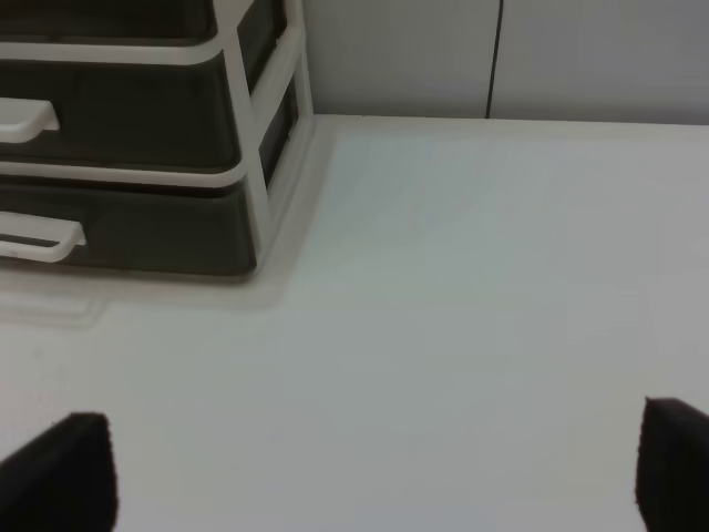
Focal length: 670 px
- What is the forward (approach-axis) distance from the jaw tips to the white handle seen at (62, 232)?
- About 33.7 centimeters.
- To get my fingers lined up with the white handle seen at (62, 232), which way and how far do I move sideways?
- Left 19.0 centimeters.
